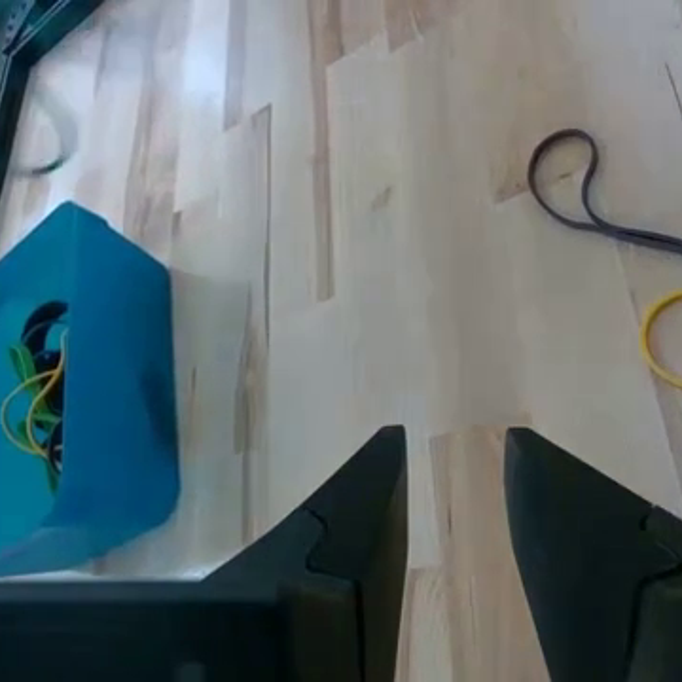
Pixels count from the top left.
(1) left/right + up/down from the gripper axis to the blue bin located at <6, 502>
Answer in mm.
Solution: 236 mm left and 147 mm down
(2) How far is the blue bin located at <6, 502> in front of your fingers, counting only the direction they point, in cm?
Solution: 19.8 cm
